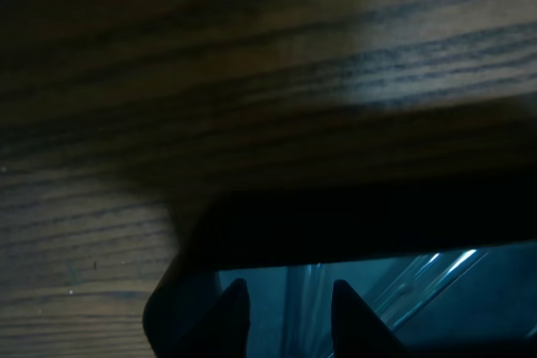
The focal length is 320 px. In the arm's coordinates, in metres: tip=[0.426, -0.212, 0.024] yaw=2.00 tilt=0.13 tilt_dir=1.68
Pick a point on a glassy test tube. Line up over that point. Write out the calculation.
Glassy test tube: pixel (304, 299)
Where the gripper would land: (280, 232)
Offset right in the picture ≈ 0.011 m
Offset up in the picture ≈ -0.036 m
Picture right, in the arm's axes = (cos(yaw), sin(yaw)) = (cos(2.00), sin(2.00)) = (-0.416, 0.909)
Picture up, in the arm's axes = (-sin(yaw), cos(yaw)) = (-0.909, -0.416)
Move = offset right × picture right + offset up × picture up = 0.011 × (-0.416, 0.909) + (-0.036) × (-0.909, -0.416) = (0.028, 0.025) m
New position = tip + move = (0.426, -0.212) + (0.028, 0.025) = (0.454, -0.187) m
Length of the move = √(0.028² + 0.025²) = 0.038 m
Lined up before moving (within 0.02 m)? 0.038 ≥ 0.02, so no
